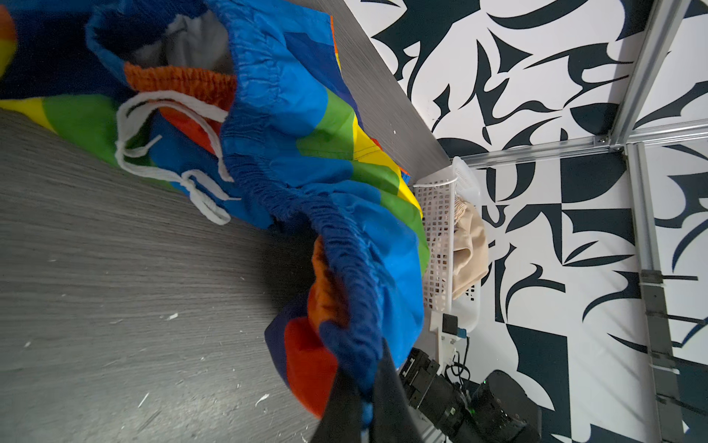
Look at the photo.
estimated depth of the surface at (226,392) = 240 millimeters
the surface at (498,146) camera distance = 774 millimeters
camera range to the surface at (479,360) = 707 millimeters
